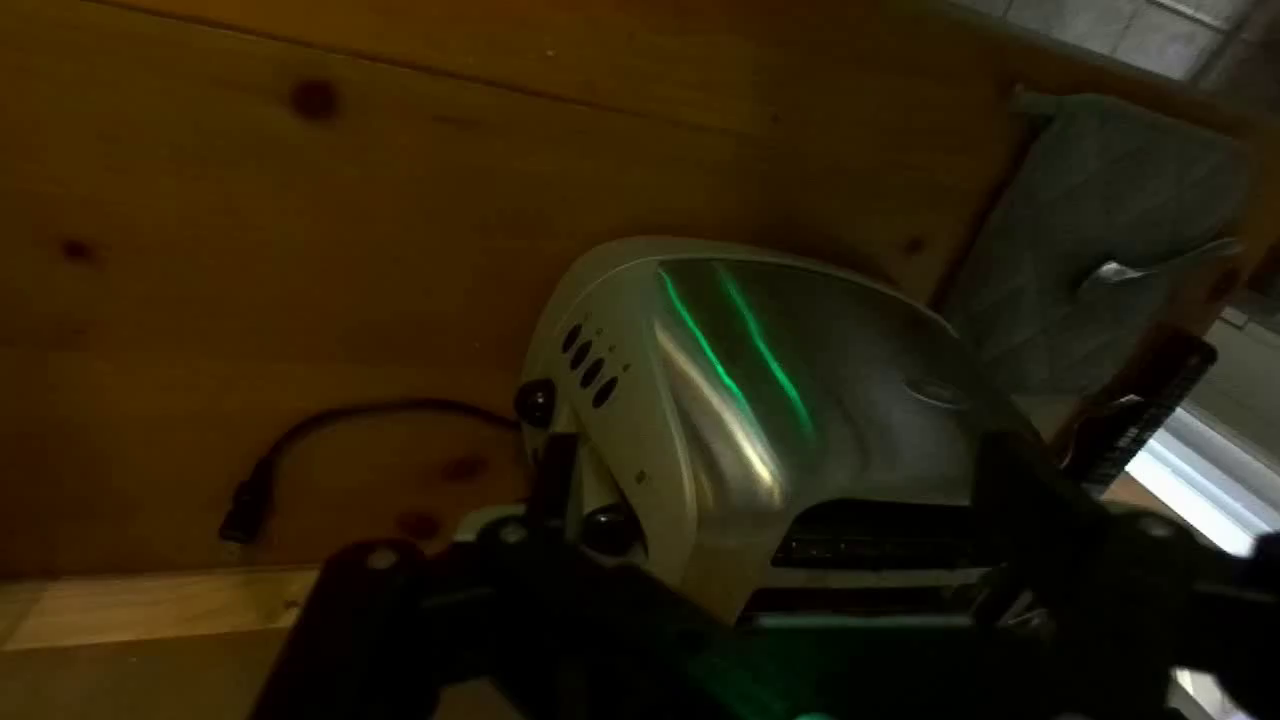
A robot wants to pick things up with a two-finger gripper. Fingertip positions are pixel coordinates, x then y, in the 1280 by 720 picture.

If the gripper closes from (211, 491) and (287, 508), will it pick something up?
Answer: Yes

